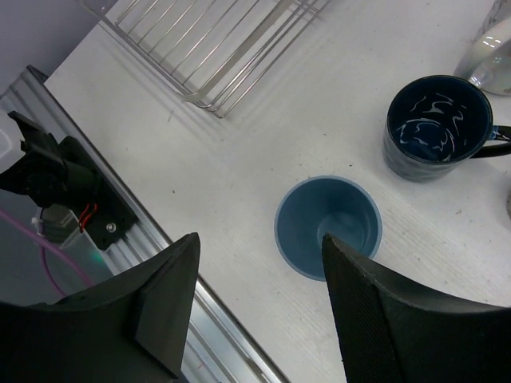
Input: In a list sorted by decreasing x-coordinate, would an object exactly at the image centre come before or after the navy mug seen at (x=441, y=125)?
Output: after
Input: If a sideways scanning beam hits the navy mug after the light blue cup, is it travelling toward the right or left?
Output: right
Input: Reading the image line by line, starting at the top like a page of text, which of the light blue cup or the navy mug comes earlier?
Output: the navy mug
